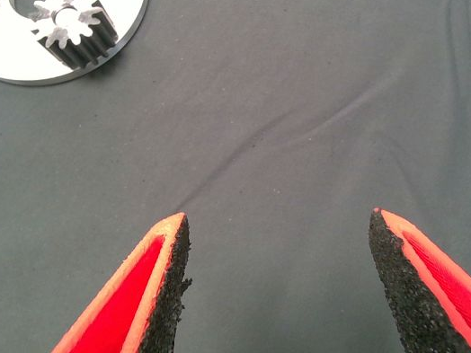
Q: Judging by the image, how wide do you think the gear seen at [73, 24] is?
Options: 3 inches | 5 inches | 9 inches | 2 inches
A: 2 inches
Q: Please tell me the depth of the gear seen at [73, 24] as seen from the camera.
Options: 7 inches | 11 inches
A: 7 inches
